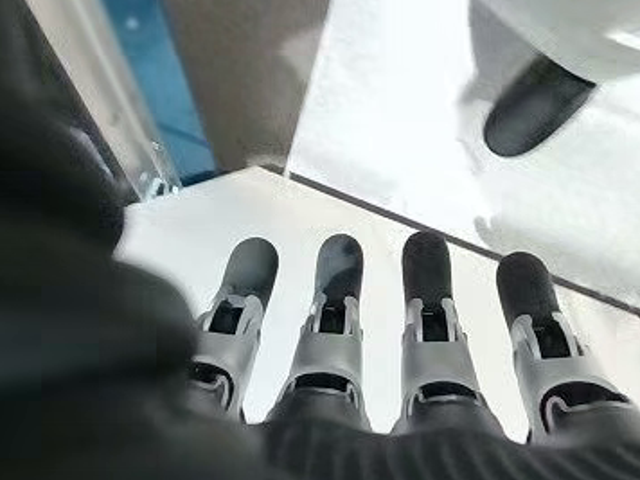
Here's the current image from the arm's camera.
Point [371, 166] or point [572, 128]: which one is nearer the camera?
Point [572, 128].

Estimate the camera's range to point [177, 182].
486 millimetres.

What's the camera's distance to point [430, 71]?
588 millimetres.

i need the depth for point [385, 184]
641 millimetres.

